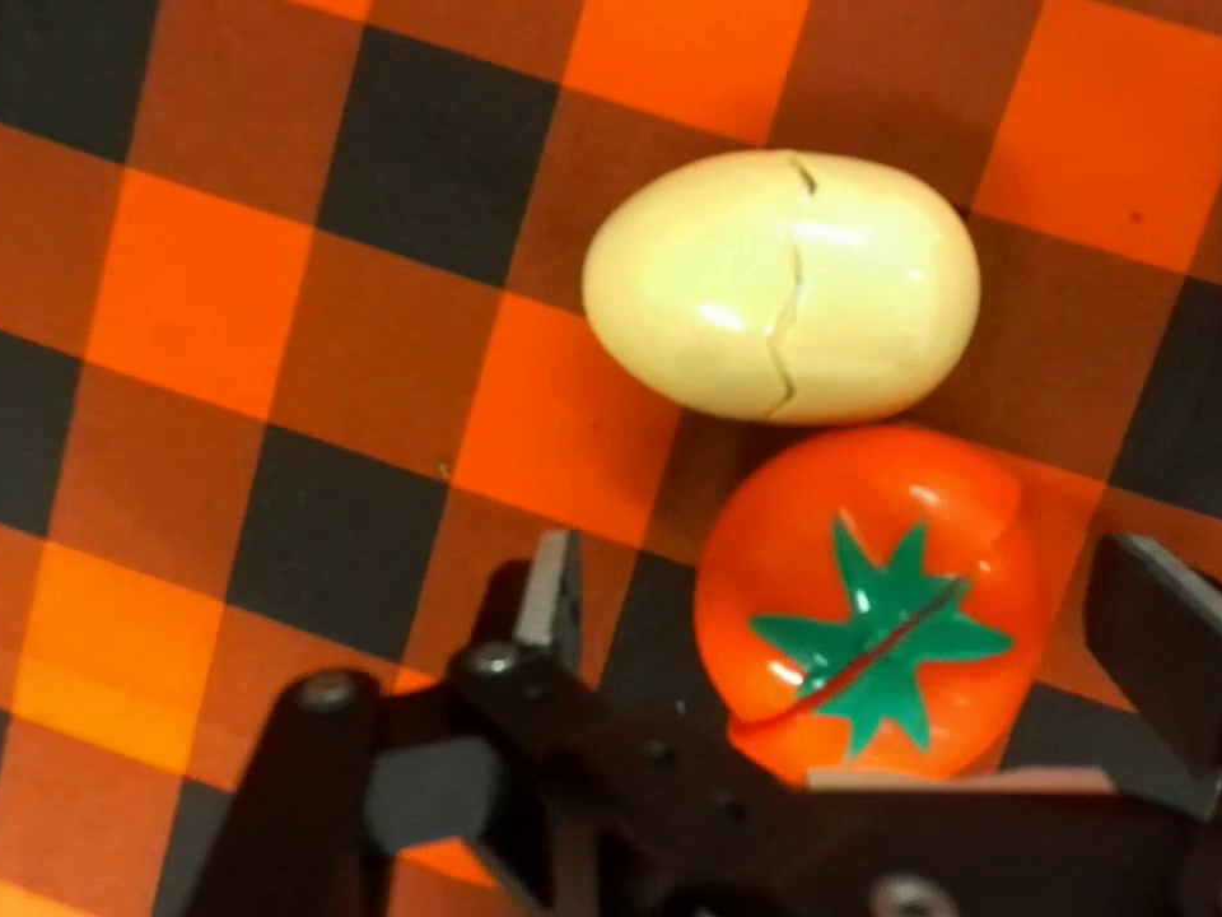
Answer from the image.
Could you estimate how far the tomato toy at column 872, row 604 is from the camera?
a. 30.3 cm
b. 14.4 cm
b.

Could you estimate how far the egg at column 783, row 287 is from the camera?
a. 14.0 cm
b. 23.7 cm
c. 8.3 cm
a.

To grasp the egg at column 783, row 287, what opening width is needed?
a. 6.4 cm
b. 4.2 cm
b.

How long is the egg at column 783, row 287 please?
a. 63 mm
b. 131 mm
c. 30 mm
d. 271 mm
a.

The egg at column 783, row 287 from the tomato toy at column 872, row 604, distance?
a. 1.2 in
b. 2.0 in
b.

